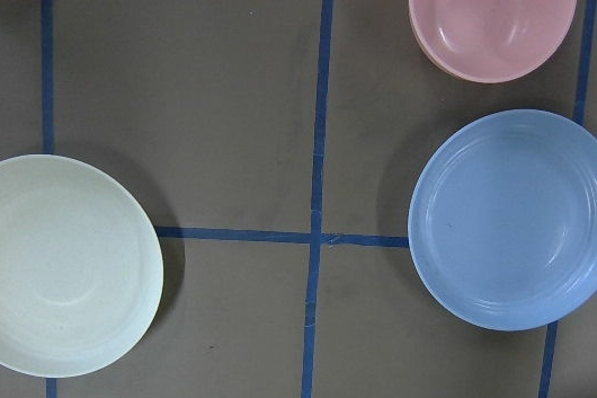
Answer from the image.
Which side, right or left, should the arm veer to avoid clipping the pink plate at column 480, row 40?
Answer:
left
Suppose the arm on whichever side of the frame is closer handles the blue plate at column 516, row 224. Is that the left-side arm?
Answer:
no
